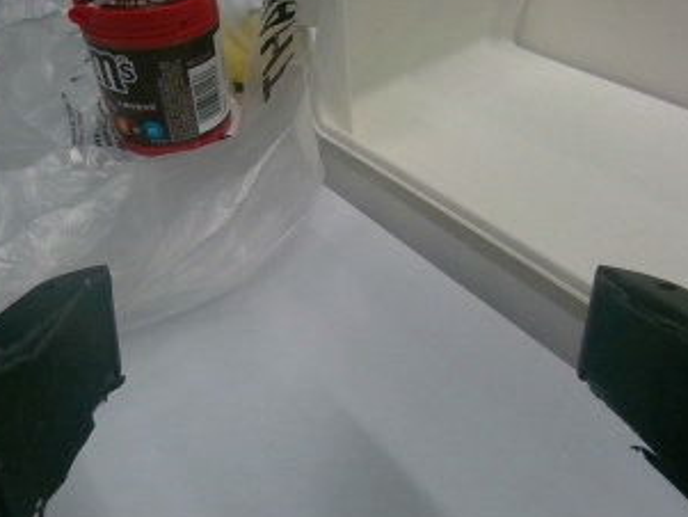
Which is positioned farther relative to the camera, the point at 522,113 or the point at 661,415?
the point at 522,113

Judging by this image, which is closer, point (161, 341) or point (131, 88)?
point (161, 341)

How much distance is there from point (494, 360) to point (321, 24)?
0.506 ft

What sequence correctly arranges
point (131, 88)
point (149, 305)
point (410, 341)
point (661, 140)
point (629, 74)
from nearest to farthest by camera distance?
point (149, 305) < point (410, 341) < point (131, 88) < point (661, 140) < point (629, 74)

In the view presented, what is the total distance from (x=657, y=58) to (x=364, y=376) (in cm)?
26.4

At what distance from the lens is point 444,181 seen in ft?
0.797

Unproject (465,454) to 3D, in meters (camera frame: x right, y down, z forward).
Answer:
(0.037, 0.060, 0.156)

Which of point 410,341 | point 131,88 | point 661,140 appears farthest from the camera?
point 661,140

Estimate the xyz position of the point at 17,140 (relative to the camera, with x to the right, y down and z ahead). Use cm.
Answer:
(-13.8, -5.0, 19.8)

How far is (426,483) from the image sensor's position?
15.0 centimetres

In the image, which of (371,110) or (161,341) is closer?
(161,341)

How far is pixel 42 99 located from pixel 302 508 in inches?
9.49

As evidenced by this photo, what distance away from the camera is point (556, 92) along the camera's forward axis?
0.306 m

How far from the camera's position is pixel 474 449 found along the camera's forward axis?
0.158 m

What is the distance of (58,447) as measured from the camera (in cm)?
6.6

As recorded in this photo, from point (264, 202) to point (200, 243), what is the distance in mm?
30

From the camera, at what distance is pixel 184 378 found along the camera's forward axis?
0.546 ft

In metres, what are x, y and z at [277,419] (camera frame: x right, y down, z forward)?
(-0.022, 0.052, 0.159)

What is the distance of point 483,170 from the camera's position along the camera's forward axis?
250 mm

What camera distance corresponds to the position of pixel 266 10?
28.3cm

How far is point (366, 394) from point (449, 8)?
24.5cm

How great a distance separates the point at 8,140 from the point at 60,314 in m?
0.172

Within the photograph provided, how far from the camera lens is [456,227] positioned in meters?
0.192
